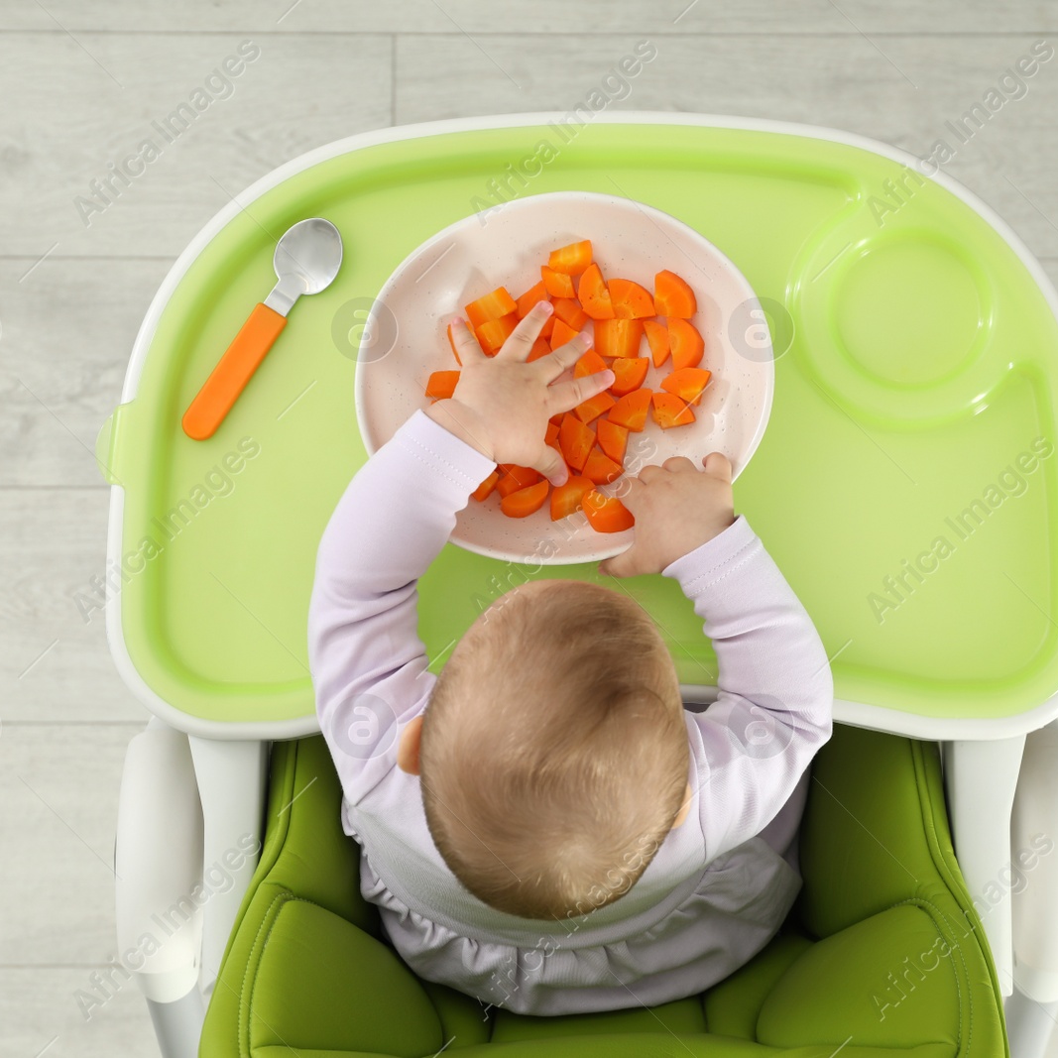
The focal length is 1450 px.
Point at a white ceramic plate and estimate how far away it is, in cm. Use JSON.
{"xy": [520, 269], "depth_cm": 74.3}
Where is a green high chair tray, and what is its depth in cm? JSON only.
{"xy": [835, 479], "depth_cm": 75.8}
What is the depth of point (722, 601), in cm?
71.4
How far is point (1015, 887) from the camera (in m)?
0.780
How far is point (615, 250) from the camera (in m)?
0.741
